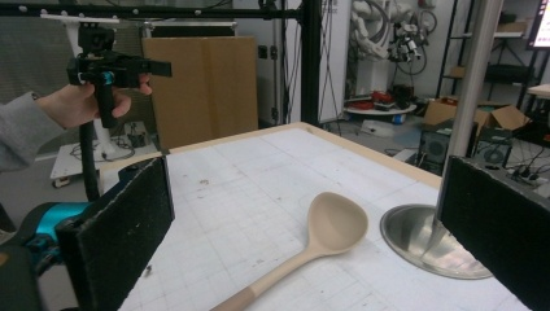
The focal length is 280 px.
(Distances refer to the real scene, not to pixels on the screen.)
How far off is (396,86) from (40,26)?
3.504 meters

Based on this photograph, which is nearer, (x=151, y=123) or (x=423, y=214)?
(x=423, y=214)

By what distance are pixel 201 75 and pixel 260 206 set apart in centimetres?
162.0

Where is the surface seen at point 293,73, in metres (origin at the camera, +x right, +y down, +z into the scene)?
(0.117, -0.490, 1.663)

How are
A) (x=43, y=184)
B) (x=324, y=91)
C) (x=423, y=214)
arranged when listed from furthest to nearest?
(x=324, y=91), (x=43, y=184), (x=423, y=214)

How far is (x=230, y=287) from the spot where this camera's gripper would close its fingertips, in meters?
0.249

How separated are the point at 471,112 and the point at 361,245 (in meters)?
0.203

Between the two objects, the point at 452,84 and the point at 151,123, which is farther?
the point at 452,84

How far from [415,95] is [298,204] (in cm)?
360.1

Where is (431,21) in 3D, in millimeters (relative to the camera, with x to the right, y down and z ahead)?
(1766, -1515, 3136)

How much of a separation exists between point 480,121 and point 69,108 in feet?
8.410

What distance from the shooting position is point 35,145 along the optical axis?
41.6 cm

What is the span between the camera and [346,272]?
0.323 m

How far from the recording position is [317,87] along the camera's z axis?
160.8 cm

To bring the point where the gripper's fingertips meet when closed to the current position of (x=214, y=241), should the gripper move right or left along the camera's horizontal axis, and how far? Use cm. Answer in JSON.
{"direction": "left", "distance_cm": 8.9}

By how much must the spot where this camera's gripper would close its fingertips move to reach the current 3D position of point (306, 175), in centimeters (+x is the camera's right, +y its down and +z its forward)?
(5.5, 3.0, 43.7)

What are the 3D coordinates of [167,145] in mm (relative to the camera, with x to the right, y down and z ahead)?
(-746, -73, 1979)

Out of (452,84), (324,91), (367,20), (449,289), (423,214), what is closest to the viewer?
(449,289)

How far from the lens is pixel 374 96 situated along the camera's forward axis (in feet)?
10.227

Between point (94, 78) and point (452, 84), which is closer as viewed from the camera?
point (94, 78)

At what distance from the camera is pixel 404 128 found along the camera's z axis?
9.099ft

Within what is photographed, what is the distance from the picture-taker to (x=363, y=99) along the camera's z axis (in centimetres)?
310.2

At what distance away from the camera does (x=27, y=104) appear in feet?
1.307

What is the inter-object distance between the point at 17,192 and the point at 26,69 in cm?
91.7

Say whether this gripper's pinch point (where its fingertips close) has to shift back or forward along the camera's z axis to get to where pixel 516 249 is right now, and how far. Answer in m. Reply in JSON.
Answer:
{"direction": "back", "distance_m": 0.050}

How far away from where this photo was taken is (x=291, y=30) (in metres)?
1.651

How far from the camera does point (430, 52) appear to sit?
325.2cm
